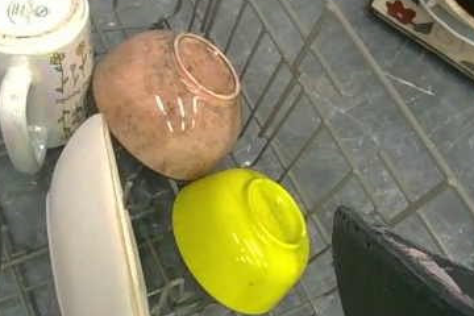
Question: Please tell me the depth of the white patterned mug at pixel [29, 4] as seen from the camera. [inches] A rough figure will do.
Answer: about 16in

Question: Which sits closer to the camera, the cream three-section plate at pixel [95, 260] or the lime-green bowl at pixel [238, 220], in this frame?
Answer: the cream three-section plate

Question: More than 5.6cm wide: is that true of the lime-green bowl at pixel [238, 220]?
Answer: yes

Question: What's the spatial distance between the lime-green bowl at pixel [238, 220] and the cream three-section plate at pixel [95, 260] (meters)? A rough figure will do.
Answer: about 0.16m

